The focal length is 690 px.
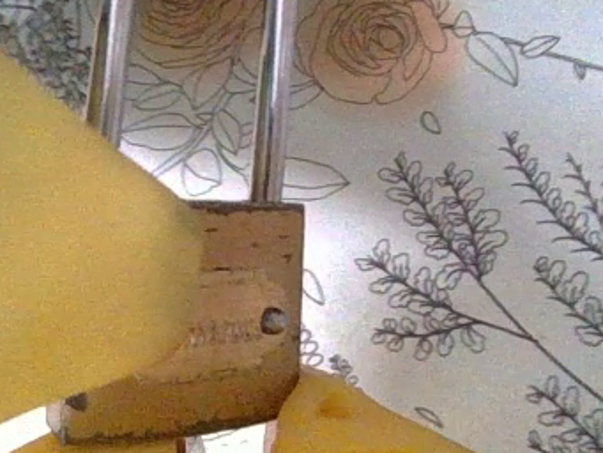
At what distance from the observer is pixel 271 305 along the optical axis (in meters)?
0.08

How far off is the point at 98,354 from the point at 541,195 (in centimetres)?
8.6

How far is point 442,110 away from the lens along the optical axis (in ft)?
0.42

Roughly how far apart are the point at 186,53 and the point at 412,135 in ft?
0.16

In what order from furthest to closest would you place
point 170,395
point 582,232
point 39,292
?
point 582,232, point 170,395, point 39,292

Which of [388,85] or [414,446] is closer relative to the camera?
[414,446]

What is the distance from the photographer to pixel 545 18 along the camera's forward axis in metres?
0.12

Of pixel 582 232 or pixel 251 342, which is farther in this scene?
pixel 582 232

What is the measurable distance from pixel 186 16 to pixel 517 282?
0.08m

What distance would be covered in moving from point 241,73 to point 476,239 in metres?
0.06

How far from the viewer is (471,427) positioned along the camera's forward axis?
0.12 meters

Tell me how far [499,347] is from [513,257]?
15 millimetres

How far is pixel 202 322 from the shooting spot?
77mm

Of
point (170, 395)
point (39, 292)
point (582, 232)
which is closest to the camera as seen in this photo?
point (39, 292)

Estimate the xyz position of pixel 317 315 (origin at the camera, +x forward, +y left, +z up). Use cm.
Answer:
(13.0, -0.3, -1.6)

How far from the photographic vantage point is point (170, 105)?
0.464 ft

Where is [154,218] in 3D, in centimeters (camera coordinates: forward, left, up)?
(6.4, 1.4, 0.1)

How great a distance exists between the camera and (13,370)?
0.05 meters

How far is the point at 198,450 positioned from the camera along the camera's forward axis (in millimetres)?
92

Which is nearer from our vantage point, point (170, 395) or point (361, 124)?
point (170, 395)

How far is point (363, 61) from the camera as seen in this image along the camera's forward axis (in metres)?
0.13

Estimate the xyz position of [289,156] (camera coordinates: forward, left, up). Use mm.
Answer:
(134, 3, 14)

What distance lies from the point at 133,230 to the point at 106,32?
0.03 metres
